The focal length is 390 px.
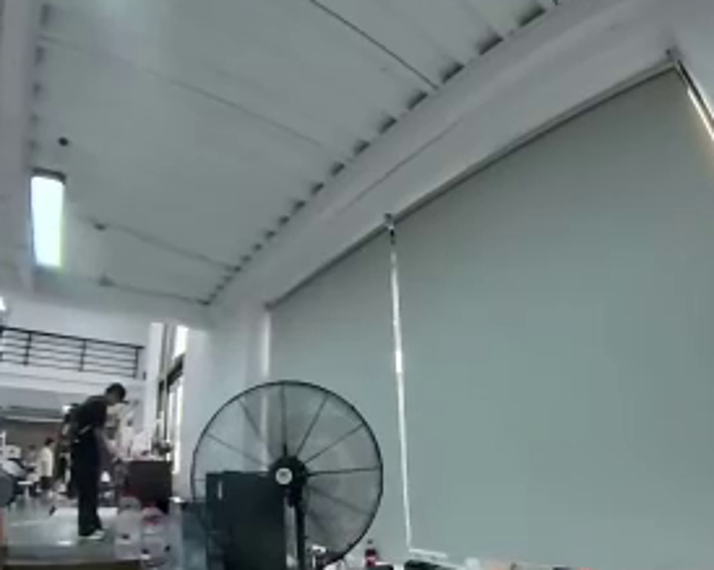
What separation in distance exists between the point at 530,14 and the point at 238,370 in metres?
3.687

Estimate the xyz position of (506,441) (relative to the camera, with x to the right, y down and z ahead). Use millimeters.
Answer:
(659, 678, 1550)

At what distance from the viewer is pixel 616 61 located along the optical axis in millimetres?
1463

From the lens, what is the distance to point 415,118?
2.246m

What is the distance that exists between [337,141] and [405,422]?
70.61 inches

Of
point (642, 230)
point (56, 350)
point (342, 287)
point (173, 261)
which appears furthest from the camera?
point (56, 350)

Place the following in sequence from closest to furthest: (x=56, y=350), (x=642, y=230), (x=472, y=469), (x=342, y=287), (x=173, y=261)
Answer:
1. (x=642, y=230)
2. (x=472, y=469)
3. (x=342, y=287)
4. (x=173, y=261)
5. (x=56, y=350)

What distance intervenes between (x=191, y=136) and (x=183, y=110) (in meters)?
0.210

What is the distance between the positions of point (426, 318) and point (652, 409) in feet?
4.177

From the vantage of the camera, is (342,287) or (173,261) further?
(173,261)

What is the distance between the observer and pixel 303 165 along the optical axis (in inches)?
106.89

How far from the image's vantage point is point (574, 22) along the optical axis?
1513 millimetres

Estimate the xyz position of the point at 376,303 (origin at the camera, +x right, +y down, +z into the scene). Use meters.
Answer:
(0.125, 0.117, 2.571)

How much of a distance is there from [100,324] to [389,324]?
470.8 cm

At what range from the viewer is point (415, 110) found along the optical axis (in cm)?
226.2

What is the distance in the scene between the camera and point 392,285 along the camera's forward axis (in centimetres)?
248.1

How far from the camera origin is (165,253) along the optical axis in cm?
359.6

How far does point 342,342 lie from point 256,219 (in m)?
1.287

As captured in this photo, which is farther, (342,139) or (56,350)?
(56,350)

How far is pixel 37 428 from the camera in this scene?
434.0 cm

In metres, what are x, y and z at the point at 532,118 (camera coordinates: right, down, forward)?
(0.835, -0.847, 1.798)

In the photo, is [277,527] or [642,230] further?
[277,527]

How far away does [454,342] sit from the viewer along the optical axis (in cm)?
195.4
